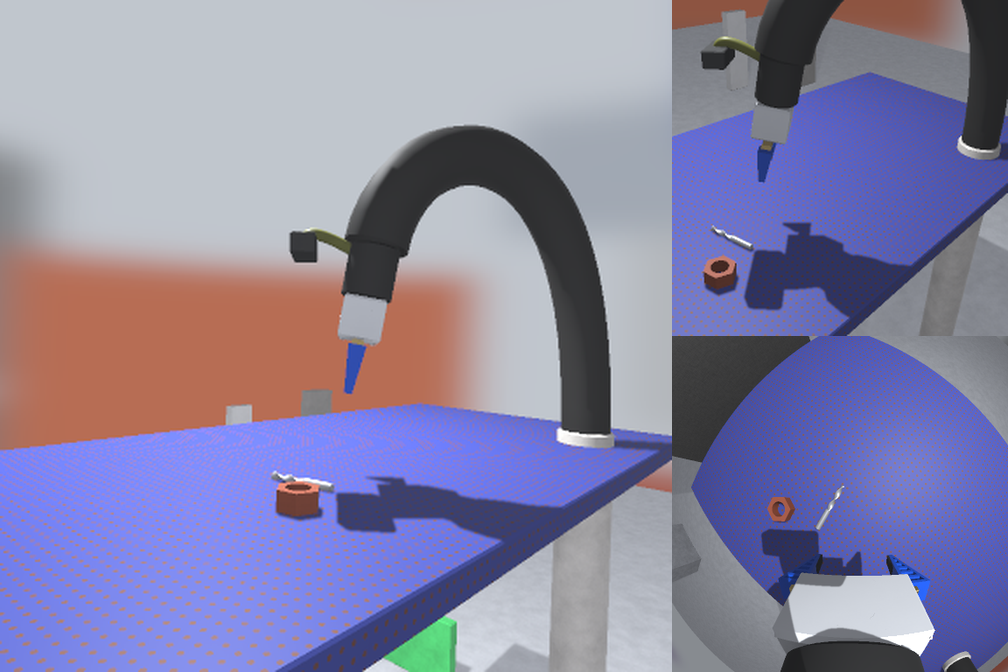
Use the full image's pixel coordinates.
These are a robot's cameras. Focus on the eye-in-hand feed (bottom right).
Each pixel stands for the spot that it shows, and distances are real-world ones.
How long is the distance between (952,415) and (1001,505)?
0.691 ft

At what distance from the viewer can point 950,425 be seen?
0.23 m

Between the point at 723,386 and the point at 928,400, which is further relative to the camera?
the point at 723,386

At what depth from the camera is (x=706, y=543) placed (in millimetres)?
1424

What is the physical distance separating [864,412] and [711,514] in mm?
390

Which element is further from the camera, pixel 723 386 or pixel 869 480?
pixel 723 386

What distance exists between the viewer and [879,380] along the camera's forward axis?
24.2cm

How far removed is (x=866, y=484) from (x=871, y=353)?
0.30 m

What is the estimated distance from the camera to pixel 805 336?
0.35m

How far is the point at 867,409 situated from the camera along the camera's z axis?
24.7cm

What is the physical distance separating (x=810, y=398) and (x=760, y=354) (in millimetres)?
348

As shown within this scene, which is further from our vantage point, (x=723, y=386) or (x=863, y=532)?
(x=723, y=386)

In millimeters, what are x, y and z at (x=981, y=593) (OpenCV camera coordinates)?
(306, 201, 219)

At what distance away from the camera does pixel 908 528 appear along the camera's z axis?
0.795ft

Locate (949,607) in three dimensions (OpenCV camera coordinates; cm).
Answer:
(21.8, 21.4, 23.1)

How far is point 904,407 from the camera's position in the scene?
9.36 inches

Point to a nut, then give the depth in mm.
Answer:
[775, 508], 261 mm

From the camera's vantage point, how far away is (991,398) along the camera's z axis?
37.19 inches
